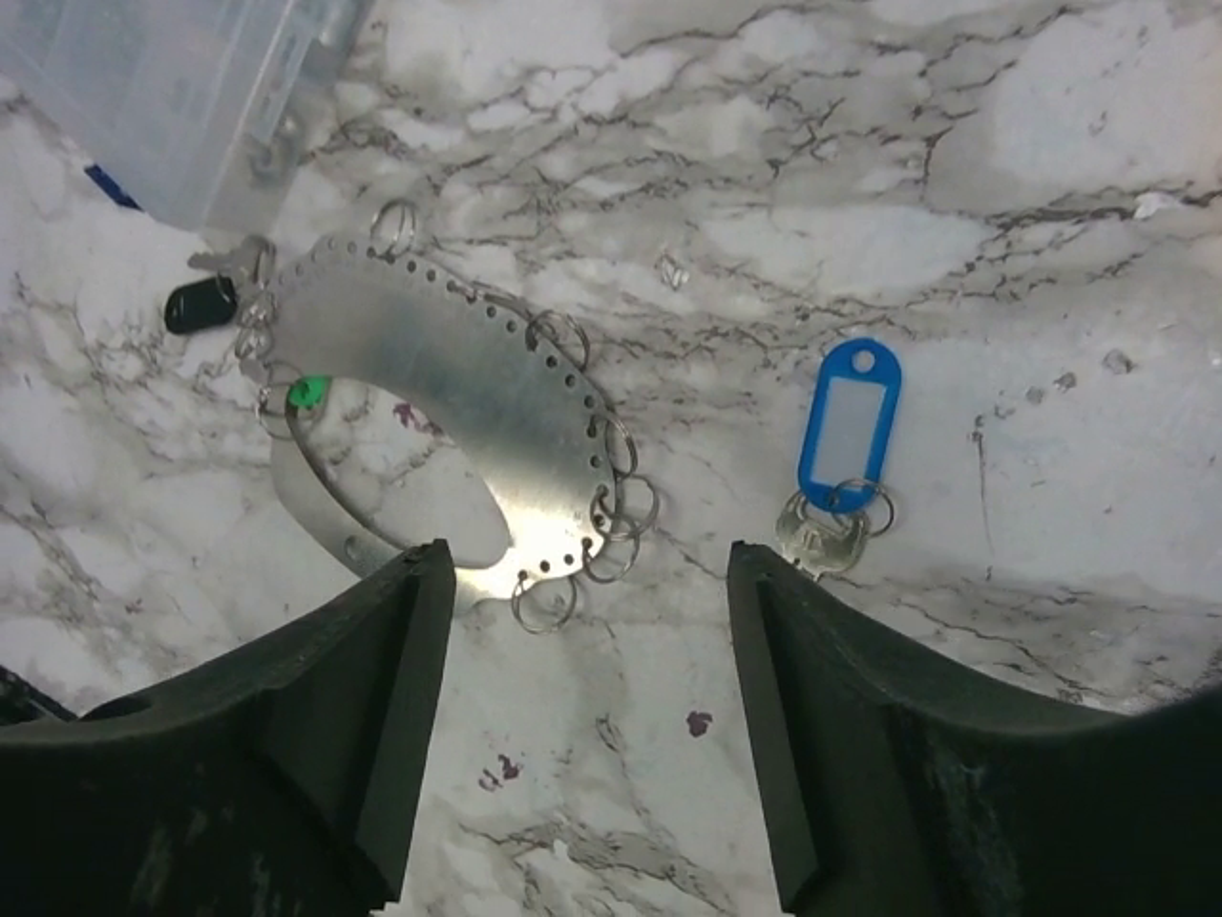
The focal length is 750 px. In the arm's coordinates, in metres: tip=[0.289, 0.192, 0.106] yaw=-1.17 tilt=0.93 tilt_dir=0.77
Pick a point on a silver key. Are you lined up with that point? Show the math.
Silver key: pixel (821, 549)
Where the gripper would land if it went straight down: (726, 520)
Gap right in the picture ≈ 0.029 m
Gap up in the picture ≈ -0.007 m
Picture right, in the arm's axes = (cos(yaw), sin(yaw)) = (cos(-1.17), sin(-1.17)) = (0.390, -0.921)
Picture up, in the arm's axes = (-sin(yaw), cos(yaw)) = (0.921, 0.390)
Move = gap right × picture right + gap up × picture up = 0.029 × (0.390, -0.921) + (-0.007) × (0.921, 0.390) = (0.005, -0.029) m
Target = tip + move = (0.289, 0.192) + (0.005, -0.029) = (0.294, 0.163) m
Distance to move = √(0.005² + (-0.029)²) = 0.029 m
Lined up (within 0.02 m)? 0.029 ≥ 0.02, so no
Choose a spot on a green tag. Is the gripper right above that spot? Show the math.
Green tag: pixel (308, 392)
Where the gripper would land if it went straight down: (726, 520)
Gap right in the picture ≈ -0.169 m
Gap up in the picture ≈ 0.047 m
Picture right, in the arm's axes = (cos(yaw), sin(yaw)) = (cos(-1.17), sin(-1.17)) = (0.390, -0.921)
Picture up, in the arm's axes = (-sin(yaw), cos(yaw)) = (0.921, 0.390)
Move = gap right × picture right + gap up × picture up = -0.169 × (0.390, -0.921) + 0.047 × (0.921, 0.390) = (-0.023, 0.174) m
Target = tip + move = (0.289, 0.192) + (-0.023, 0.174) = (0.266, 0.366) m
Distance to move = √((-0.023)² + 0.174²) = 0.176 m
Lined up (within 0.02 m)? 0.176 ≥ 0.02, so no
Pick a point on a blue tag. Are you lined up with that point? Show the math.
Blue tag: pixel (860, 373)
Where the gripper would land if it went straight down: (726, 520)
Gap right in the picture ≈ 0.041 m
Gap up in the picture ≈ 0.042 m
Picture right, in the arm's axes = (cos(yaw), sin(yaw)) = (cos(-1.17), sin(-1.17)) = (0.390, -0.921)
Picture up, in the arm's axes = (-sin(yaw), cos(yaw)) = (0.921, 0.390)
Move = gap right × picture right + gap up × picture up = 0.041 × (0.390, -0.921) + 0.042 × (0.921, 0.390) = (0.055, -0.021) m
Target = tip + move = (0.289, 0.192) + (0.055, -0.021) = (0.344, 0.171) m
Distance to move = √(0.055² + (-0.021)²) = 0.059 m
Lined up (within 0.02 m)? 0.059 ≥ 0.02, so no
